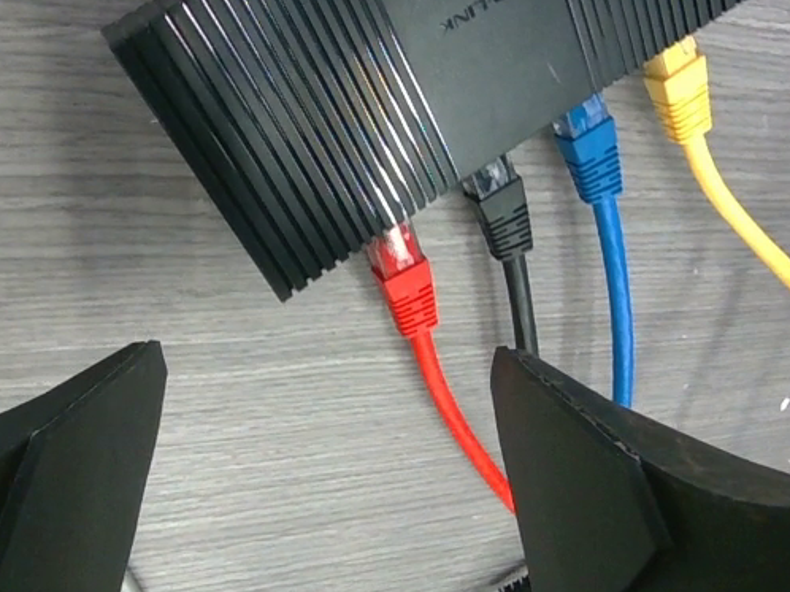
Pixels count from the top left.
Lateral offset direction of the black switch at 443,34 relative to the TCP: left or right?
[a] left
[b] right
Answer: [b] right
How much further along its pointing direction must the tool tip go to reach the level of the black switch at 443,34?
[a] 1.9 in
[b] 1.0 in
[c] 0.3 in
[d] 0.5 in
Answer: [a] 1.9 in
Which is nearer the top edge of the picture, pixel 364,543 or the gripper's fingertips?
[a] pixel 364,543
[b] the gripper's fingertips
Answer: [b] the gripper's fingertips
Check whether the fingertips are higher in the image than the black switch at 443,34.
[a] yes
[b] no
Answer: [b] no
